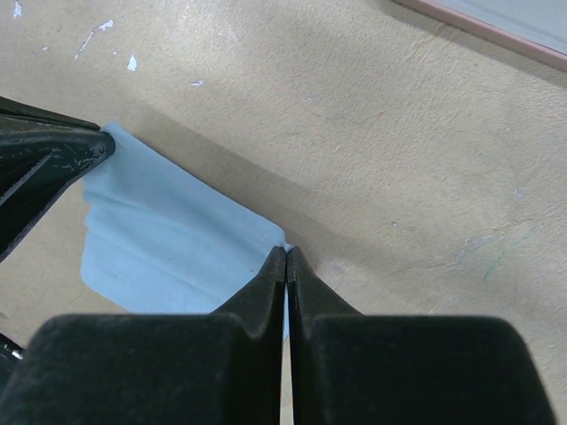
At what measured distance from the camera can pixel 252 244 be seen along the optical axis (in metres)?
0.178

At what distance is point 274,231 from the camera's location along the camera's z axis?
6.85 inches

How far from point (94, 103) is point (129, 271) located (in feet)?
0.323

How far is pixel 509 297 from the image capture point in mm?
162

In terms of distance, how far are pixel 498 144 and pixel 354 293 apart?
96mm

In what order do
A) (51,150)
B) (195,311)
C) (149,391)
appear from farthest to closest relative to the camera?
(195,311) → (51,150) → (149,391)

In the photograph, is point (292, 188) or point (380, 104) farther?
point (292, 188)

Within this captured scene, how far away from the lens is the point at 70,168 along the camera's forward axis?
15.4 centimetres

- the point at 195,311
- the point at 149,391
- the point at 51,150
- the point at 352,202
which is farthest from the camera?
the point at 195,311

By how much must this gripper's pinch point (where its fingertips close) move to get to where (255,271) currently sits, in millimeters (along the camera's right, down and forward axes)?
(-17, 13, 33)

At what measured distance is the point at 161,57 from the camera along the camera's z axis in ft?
0.559

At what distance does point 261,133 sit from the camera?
0.554ft

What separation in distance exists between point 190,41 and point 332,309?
14.6 centimetres

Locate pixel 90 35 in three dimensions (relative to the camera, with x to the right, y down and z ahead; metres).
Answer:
(-0.102, -0.093, 0.176)

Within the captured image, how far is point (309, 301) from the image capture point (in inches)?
3.45

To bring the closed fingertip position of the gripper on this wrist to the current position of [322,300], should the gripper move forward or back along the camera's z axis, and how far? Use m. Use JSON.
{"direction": "back", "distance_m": 0.061}

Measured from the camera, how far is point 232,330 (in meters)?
0.035

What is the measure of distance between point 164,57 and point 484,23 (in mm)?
142

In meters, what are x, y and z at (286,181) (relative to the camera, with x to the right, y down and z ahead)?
(-0.001, -0.017, 0.173)

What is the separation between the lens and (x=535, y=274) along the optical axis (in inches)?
6.17

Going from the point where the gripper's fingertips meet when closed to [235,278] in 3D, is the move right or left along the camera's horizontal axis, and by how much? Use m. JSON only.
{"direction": "left", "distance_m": 0.028}

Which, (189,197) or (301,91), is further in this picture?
(189,197)

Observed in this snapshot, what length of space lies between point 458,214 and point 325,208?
0.061 metres

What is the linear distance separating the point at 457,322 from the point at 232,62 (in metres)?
0.159

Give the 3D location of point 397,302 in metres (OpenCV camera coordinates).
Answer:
(0.055, 0.043, 0.177)

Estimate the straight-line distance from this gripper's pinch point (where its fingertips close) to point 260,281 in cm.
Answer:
4.8

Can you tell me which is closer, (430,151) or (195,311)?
(430,151)
